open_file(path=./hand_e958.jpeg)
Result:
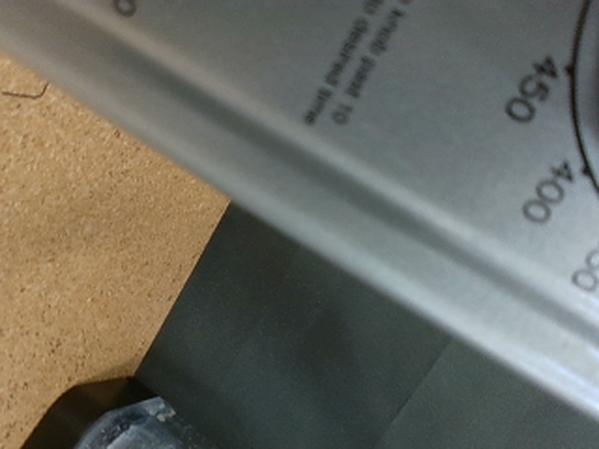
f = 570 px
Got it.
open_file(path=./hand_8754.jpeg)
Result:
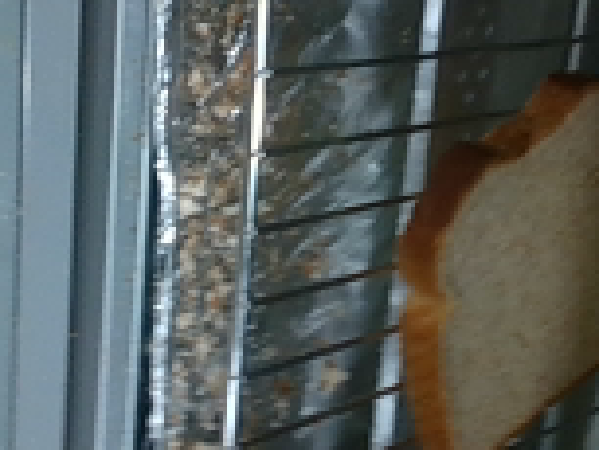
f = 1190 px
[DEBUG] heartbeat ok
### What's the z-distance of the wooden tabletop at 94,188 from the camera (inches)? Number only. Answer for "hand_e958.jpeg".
11.1

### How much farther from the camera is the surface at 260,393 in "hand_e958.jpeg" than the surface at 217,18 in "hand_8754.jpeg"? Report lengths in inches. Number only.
5.6

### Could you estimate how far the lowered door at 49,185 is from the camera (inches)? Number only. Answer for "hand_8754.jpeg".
11.9

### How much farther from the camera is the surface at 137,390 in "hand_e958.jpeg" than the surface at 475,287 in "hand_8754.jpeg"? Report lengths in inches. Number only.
6.0

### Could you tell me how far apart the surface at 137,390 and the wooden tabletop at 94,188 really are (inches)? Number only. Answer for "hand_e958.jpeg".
9.2

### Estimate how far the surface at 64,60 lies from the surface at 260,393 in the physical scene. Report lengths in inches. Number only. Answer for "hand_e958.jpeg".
16.9

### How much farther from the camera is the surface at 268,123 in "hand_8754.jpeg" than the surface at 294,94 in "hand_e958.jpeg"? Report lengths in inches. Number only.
11.4

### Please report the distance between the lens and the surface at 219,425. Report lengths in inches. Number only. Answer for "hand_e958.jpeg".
18.9

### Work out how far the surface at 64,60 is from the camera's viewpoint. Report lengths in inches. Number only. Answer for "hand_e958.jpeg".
2.5

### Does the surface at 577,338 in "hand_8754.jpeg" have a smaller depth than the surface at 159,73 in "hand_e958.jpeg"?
Nope.

